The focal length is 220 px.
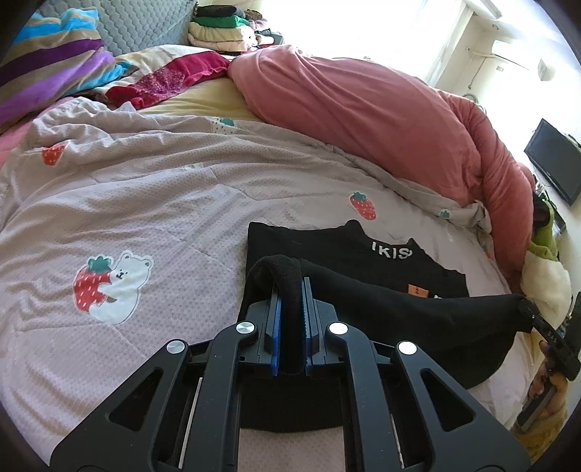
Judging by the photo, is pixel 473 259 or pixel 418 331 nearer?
pixel 418 331

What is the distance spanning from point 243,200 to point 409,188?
0.383 metres

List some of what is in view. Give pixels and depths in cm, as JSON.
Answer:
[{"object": "black garment", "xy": [349, 254], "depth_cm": 29.9}, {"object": "salmon-pink duvet", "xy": [363, 120], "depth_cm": 42.1}, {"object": "bedspread", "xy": [144, 204], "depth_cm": 24.1}]

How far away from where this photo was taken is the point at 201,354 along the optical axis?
6.8cm

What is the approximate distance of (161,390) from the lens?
44 mm

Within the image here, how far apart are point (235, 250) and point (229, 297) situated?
60mm

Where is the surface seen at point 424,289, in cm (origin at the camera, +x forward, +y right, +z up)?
(29.5, 20.9, -8.9)

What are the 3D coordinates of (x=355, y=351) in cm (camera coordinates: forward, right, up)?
(6.5, 2.2, -4.0)

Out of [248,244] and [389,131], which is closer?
[248,244]

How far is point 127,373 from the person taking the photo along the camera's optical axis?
0.396ft

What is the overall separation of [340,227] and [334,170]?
0.168 meters

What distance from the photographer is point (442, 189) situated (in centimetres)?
48.0

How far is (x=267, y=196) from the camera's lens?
331mm

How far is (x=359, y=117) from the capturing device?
0.420 m

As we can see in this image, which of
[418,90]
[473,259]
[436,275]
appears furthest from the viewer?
[473,259]

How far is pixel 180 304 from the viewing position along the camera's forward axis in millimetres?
186

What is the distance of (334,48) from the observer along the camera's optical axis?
195.4 centimetres

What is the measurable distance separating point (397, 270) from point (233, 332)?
303 millimetres
